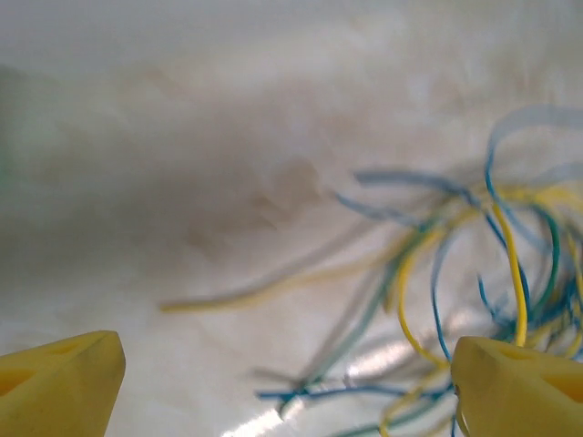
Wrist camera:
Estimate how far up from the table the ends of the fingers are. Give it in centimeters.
9.0 cm
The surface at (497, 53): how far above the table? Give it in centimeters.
0.0 cm
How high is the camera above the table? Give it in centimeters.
18.4 cm
